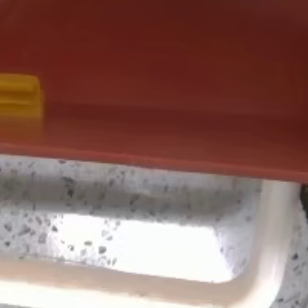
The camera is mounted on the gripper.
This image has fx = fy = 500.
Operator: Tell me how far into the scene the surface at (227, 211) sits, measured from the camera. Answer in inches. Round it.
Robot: Maybe 7 in.
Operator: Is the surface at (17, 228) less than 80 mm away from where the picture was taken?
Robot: no
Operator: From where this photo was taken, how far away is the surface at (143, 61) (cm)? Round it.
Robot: About 14 cm.
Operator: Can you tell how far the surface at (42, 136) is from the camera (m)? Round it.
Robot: Roughly 0.10 m.
